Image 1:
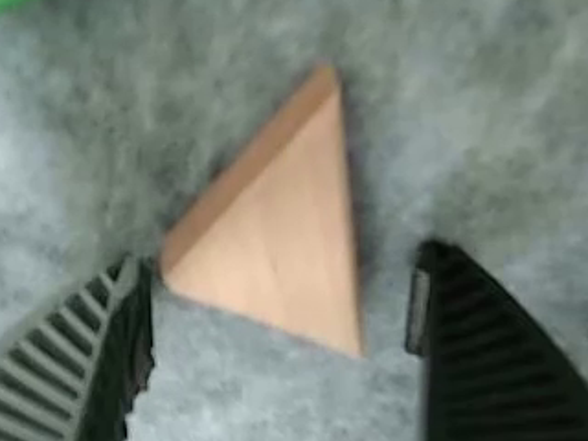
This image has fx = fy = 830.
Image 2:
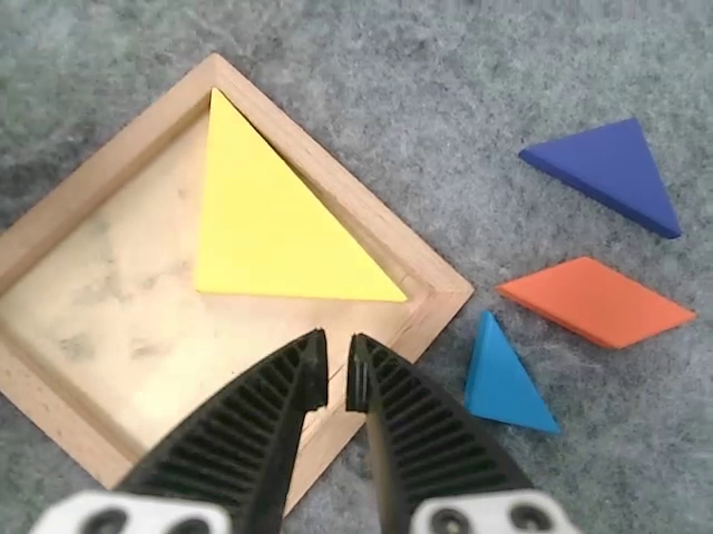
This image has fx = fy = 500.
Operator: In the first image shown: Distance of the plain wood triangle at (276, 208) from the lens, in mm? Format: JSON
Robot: {"estimate_mm": 100}
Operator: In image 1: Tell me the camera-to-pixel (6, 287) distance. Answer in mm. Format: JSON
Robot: {"estimate_mm": 115}
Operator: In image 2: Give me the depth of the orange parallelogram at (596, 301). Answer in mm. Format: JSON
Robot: {"estimate_mm": 177}
